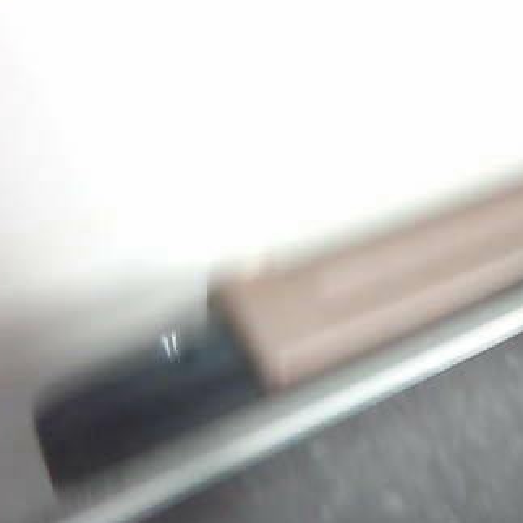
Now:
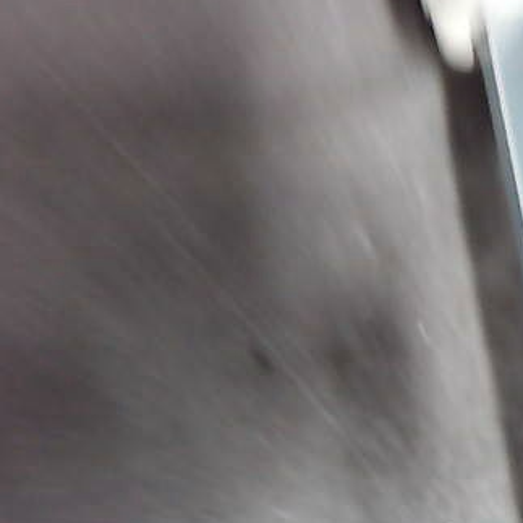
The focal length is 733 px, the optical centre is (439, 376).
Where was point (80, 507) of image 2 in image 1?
out of view
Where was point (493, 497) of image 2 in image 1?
out of view
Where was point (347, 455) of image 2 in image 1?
out of view
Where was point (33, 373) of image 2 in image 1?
out of view
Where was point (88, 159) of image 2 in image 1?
out of view
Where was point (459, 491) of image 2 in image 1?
out of view
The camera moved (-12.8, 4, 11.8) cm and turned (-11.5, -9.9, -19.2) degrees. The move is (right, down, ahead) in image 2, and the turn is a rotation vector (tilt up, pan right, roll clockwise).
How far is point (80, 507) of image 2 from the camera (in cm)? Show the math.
In image 1: out of view, so can't triangulate
Depth ≈ 16.8 cm
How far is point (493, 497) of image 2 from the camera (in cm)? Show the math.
In image 1: out of view, so can't triangulate
Depth ≈ 19.7 cm
